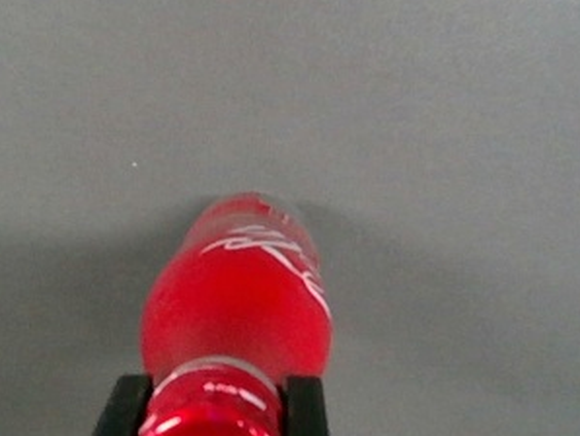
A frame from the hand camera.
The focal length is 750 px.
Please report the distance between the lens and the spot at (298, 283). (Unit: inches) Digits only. 7.7
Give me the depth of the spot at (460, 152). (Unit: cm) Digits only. 34.1
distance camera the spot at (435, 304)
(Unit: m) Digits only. 0.352
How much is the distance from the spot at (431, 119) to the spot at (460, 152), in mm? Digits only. 20
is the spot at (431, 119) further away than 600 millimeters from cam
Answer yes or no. no
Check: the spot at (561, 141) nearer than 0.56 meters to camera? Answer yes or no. yes
